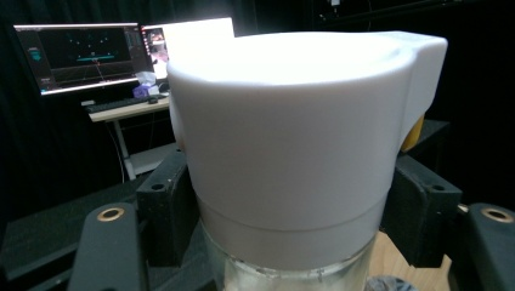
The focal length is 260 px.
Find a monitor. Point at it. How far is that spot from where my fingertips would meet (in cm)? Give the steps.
Where the fingertips would meet: pixel (282, 161), depth ≈ 11.2 cm
Monitor: pixel (84, 57), depth ≈ 148.6 cm
Forward = object depth - fingertip depth = 148.6 - 11.2 = 137.4 cm
Right of the fingertips ≈ -99.2 cm
Down from the fingertips ≈ -51.0 cm
Total distance = √(forward² + right² + down²) = √(137.4² + (-99.2)² + (-51.0)²) = 177.0 cm
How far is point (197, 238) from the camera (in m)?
0.198
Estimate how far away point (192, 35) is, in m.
1.786
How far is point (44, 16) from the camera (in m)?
1.545
